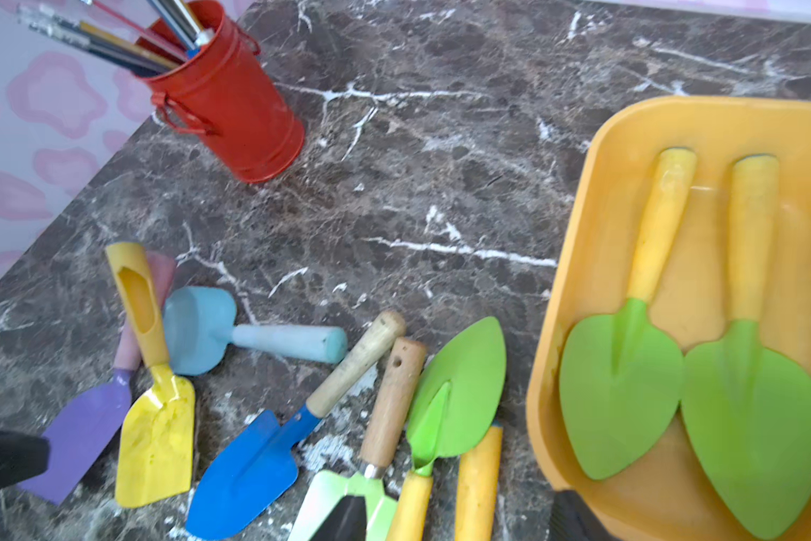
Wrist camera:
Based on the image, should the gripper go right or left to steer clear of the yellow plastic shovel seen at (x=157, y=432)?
Right.

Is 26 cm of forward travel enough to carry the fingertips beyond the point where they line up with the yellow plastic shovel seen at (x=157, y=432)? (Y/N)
Y.

